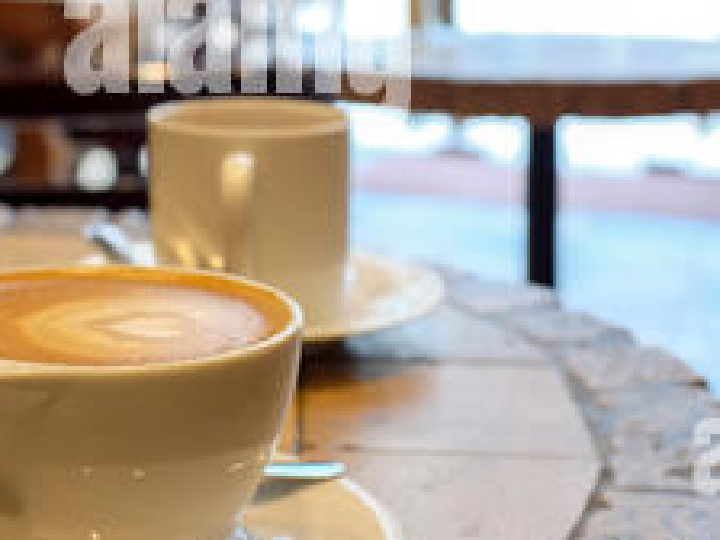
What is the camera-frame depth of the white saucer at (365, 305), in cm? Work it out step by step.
Opposite edges: (305, 328), (443, 296)
Real span across the line of sight ~ 7.6 cm
Apparent span = sqrt((443 - 305)**2 + (328 - 296)**2) = 142 px
Focal length ~ 1500 px
Distance from the camera = focal length * real span / apparent span = 1500 * 7.6 / 142 = 80.3 cm
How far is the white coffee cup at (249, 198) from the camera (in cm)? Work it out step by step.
Opposite edges: (307, 100), (309, 328)
Real span across the line of sight ~ 11.0 cm
Apparent span = sqrt((309 - 307)**2 + (328 - 100)**2) = 228 px
Distance from the camera = focal length * real span / apparent span = 1500 * 11.0 / 228 = 72.4 cm
